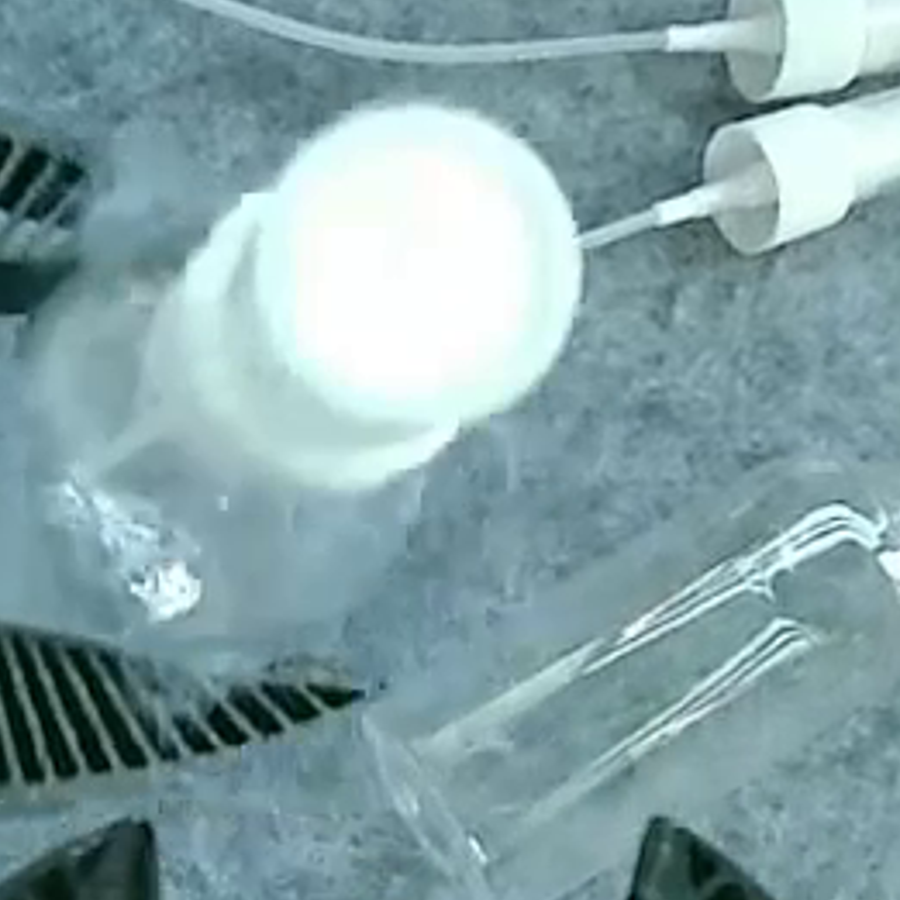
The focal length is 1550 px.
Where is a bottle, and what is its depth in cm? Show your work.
Location: (674, 667)
Endpoints: (634, 545), (771, 760)
Size in the image = √((771 - 634)² + (760 - 545)²) = 255 px
True size ≈ 4.4 cm
Distance = focal length · true size / size in the image = 1550 · 4.4 / 255 = 26.7 cm
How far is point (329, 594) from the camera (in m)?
0.15
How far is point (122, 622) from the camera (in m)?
0.15
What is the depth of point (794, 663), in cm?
27.3
